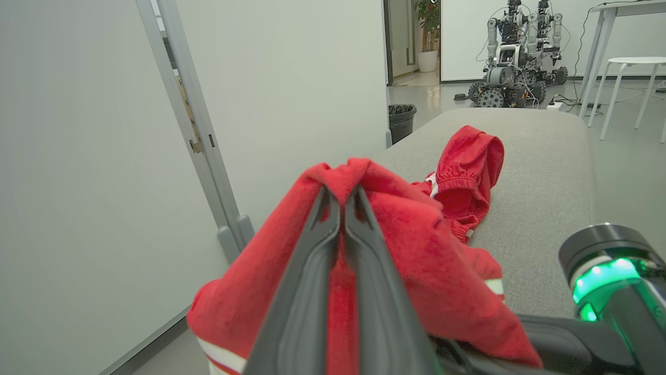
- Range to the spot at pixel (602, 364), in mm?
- Close to 84 mm.
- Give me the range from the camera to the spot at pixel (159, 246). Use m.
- Maybe 0.667 m.
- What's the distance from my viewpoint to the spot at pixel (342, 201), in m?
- Maybe 0.085 m.
